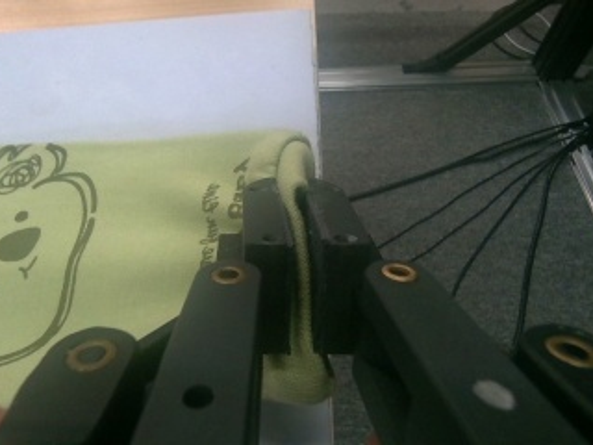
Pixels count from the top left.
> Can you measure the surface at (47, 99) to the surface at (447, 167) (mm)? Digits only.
972
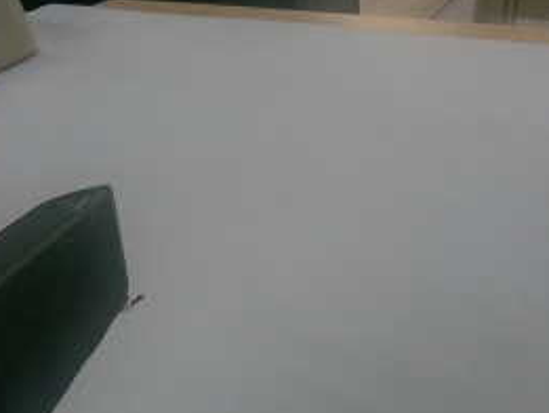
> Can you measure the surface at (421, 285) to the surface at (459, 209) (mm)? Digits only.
58
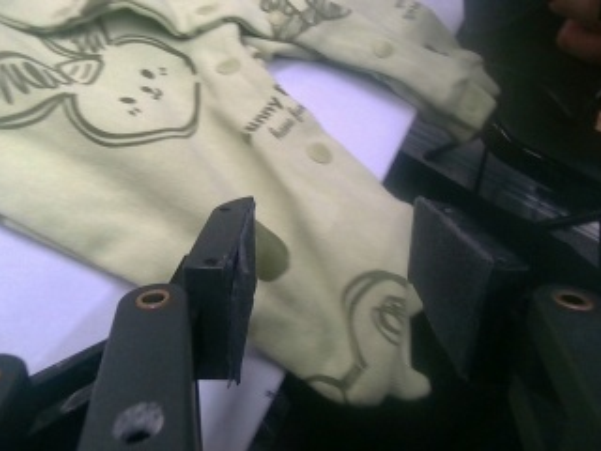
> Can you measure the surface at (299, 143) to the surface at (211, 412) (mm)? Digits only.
92
